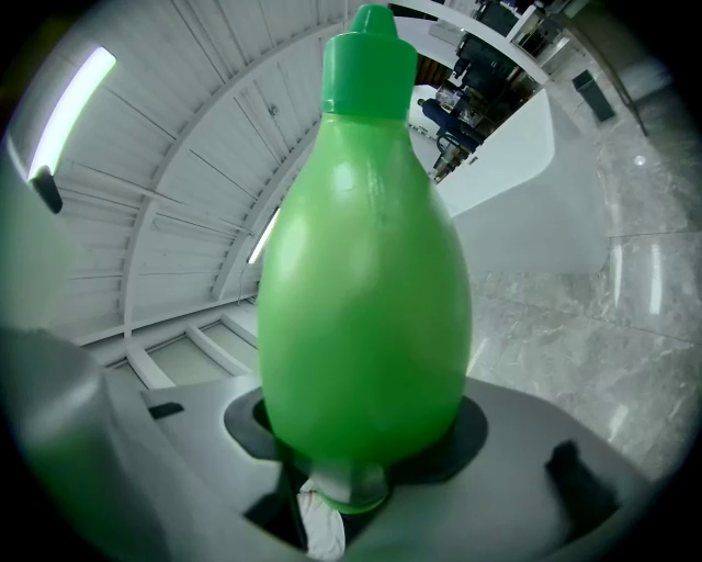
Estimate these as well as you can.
Query: How far is the green pear-shaped plastic cleaner bottle @ <366, 263> from where the picture was taken, in metres?
Result: The camera is 0.05 m from the green pear-shaped plastic cleaner bottle @ <366, 263>.
Query: I need to know which of the spot at <389, 240> and the spot at <226, 214> is farther from the camera.
Result: The spot at <226, 214> is farther.
Query: Please tell me the depth of the spot at <271, 182> as seen from the camera. In metres, please.
Result: Approximately 2.62 m.
